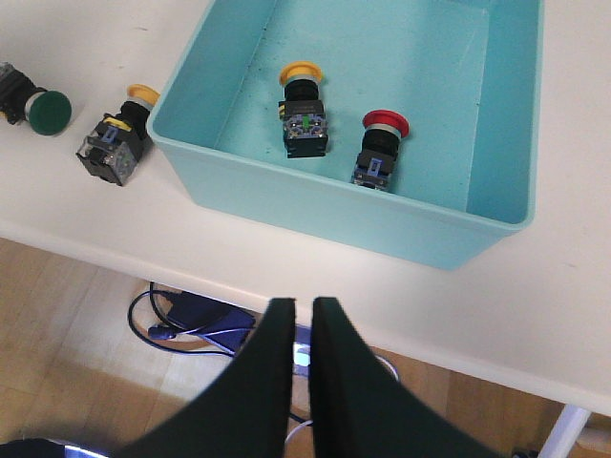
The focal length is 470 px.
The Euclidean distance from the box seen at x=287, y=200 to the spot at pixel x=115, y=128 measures 15 centimeters.
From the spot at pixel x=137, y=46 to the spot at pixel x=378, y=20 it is 24 centimeters.
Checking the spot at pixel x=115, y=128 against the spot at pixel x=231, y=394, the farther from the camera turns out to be the spot at pixel x=115, y=128.
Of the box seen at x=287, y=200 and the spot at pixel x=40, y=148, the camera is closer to the box seen at x=287, y=200.
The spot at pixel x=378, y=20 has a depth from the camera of 47 centimeters.
